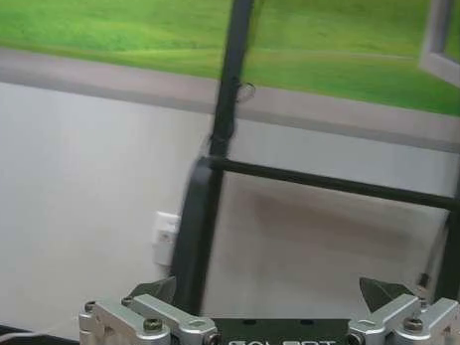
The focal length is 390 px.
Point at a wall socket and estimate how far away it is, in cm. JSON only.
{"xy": [167, 223], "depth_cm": 95.4}
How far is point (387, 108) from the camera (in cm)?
91.0
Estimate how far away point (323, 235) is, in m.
0.94
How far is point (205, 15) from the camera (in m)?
0.93
